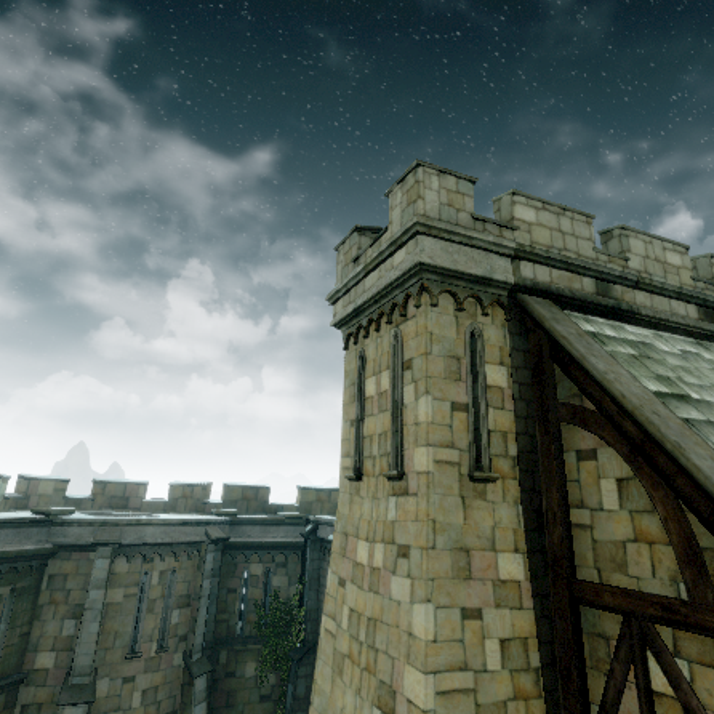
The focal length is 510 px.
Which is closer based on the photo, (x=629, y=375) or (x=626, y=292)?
(x=629, y=375)

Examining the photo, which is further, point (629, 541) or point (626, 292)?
point (626, 292)

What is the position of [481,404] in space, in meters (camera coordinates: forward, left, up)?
(8.70, -2.08, -0.74)

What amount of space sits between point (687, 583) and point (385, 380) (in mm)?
5247

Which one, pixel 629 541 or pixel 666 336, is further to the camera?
pixel 666 336

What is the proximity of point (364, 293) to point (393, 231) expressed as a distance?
1.53 metres

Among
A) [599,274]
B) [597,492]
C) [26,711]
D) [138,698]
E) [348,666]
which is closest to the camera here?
[597,492]

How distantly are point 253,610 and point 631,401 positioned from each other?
19759 mm

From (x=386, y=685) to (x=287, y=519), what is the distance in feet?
52.6

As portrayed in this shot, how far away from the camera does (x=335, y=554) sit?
34.6ft

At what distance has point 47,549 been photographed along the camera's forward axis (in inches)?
694

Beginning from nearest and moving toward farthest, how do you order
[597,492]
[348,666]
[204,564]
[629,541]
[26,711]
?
[629,541] → [597,492] → [348,666] → [26,711] → [204,564]

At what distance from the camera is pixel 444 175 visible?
9.22 meters

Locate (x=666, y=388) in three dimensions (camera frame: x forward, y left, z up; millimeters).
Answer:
(8354, -5012, -463)

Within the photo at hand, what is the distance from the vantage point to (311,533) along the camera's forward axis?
23.0 meters

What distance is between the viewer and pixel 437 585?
759 cm

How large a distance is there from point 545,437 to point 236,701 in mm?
19013

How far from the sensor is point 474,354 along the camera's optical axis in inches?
353

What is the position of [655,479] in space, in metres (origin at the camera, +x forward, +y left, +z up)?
(6.88, -3.90, -1.56)

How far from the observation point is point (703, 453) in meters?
6.59

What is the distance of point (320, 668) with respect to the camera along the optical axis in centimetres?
1012

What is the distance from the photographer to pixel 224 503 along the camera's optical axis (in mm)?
26102

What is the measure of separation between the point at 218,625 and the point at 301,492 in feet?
24.7
